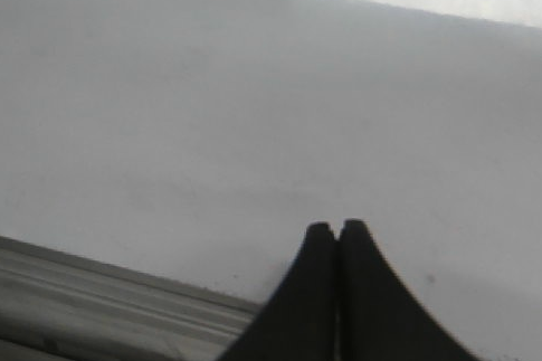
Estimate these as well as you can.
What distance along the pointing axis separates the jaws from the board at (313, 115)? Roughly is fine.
About 7cm.

